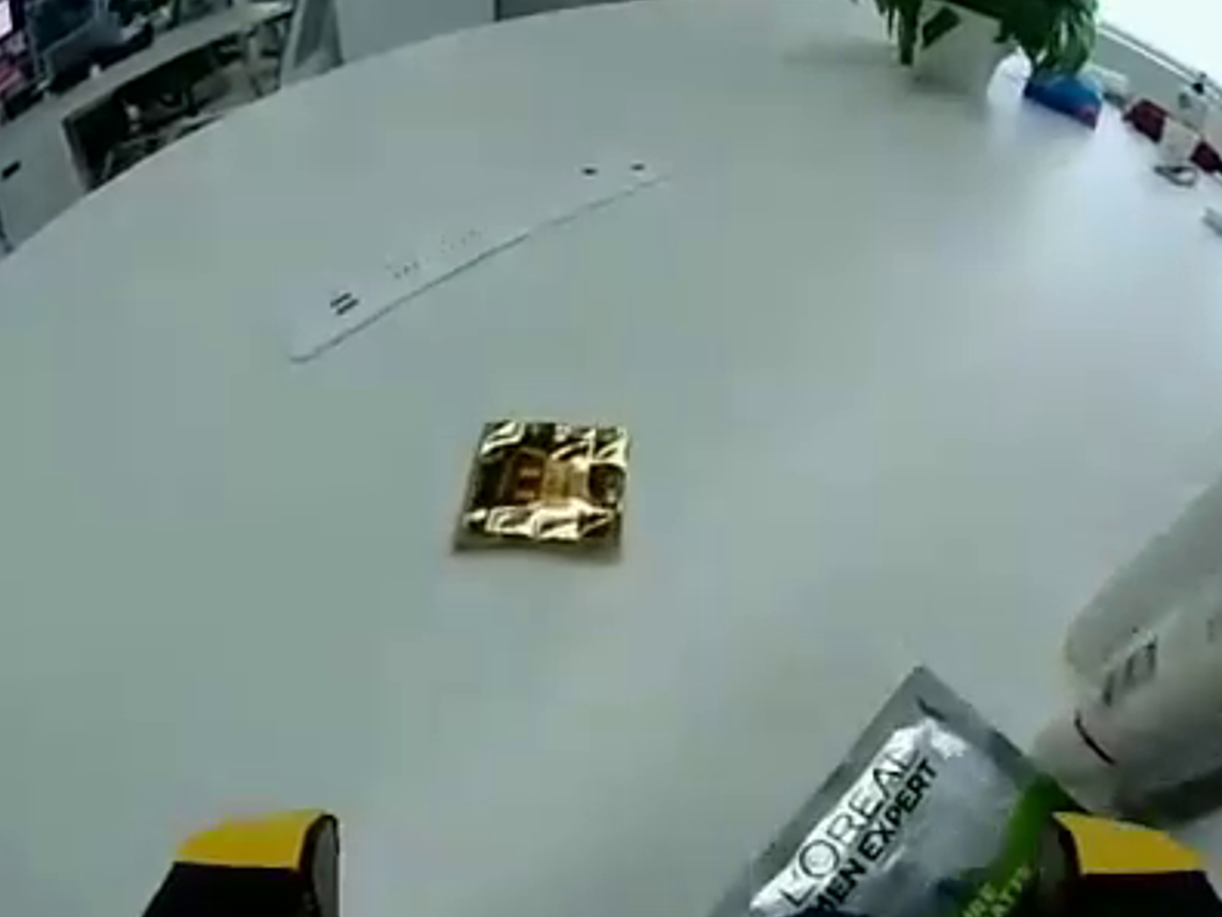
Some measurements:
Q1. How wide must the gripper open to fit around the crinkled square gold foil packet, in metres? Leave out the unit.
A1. 0.062

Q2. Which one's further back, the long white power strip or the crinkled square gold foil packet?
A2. long white power strip

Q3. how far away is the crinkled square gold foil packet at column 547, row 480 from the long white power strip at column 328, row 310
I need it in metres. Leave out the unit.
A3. 0.188

